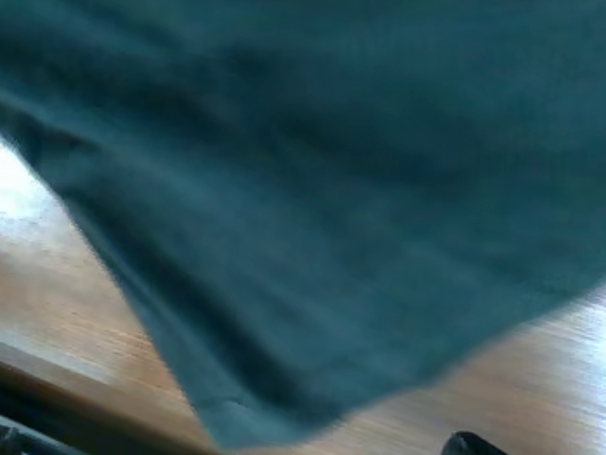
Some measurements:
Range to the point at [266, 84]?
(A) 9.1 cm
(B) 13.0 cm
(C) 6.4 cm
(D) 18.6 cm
D
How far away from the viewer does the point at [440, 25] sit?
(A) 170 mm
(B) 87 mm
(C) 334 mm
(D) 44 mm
A
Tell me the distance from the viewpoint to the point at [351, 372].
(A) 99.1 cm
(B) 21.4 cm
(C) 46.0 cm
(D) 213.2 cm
B
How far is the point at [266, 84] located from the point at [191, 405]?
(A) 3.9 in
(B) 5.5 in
B
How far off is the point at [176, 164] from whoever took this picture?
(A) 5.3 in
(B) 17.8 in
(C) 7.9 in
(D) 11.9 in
C
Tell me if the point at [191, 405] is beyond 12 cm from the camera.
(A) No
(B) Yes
B
